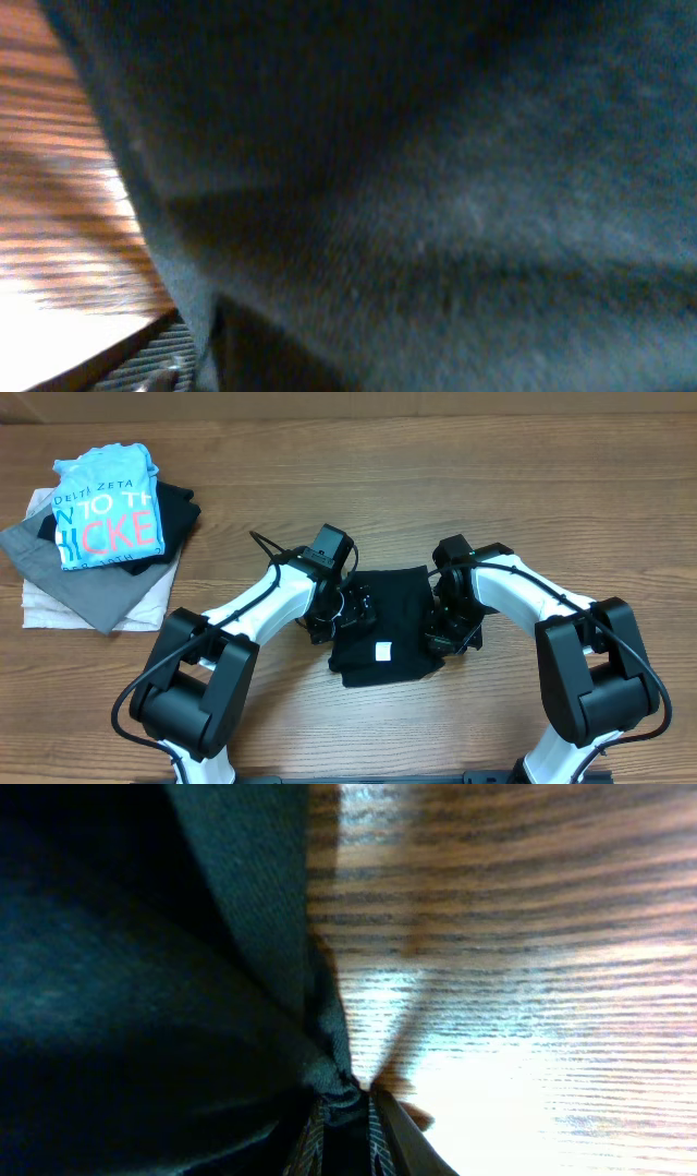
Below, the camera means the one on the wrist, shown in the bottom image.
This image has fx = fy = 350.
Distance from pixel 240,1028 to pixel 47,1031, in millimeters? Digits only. 34
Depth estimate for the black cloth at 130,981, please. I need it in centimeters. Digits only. 6.2
